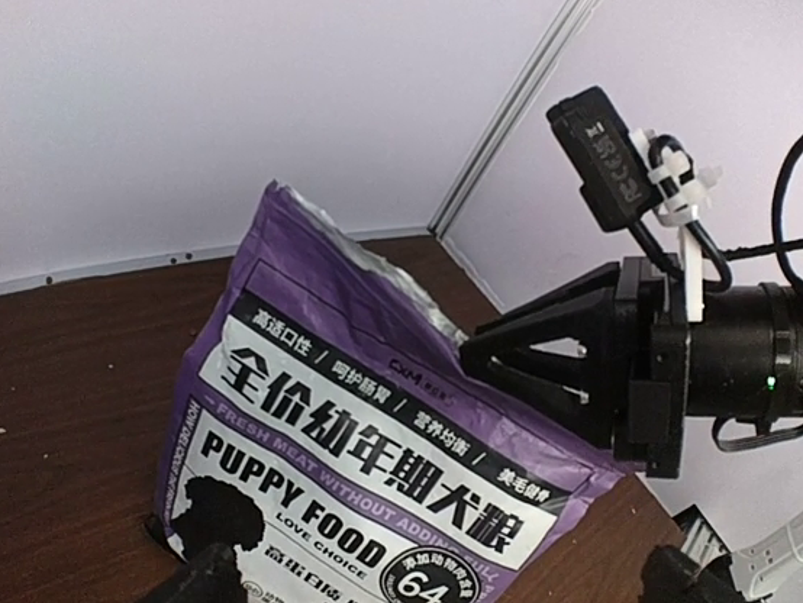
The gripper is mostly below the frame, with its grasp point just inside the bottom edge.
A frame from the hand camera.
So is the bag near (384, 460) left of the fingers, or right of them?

left

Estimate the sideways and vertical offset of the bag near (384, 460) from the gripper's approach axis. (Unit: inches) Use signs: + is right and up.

-1.2, -3.3

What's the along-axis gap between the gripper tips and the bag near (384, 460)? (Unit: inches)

5.5

